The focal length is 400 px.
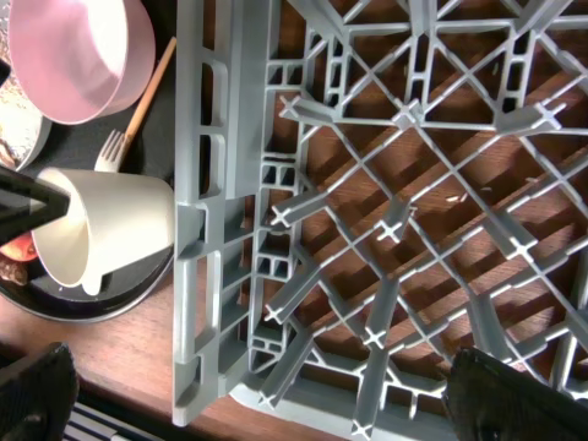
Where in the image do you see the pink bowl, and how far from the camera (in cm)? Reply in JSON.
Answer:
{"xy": [74, 55], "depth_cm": 32.4}

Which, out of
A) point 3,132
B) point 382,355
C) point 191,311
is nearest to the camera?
point 191,311

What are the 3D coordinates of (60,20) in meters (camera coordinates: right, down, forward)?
(-0.191, -0.165, 0.308)

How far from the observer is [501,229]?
19.7 cm

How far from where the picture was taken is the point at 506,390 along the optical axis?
3.05 inches

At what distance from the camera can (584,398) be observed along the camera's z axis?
0.801 ft

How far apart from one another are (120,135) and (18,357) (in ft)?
1.010

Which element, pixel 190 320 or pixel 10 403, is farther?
pixel 190 320

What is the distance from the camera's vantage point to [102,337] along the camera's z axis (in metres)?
0.377

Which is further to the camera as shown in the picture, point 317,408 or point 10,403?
point 317,408

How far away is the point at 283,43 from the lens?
274 millimetres

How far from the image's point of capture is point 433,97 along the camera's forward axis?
0.807 feet

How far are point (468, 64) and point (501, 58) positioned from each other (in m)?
0.017

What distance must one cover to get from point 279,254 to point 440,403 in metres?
0.151

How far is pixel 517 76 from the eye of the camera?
0.229 m

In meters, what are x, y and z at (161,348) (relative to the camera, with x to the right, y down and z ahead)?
(-0.122, 0.117, 0.354)

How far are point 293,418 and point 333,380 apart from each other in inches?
1.64

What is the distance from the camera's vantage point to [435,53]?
240 millimetres
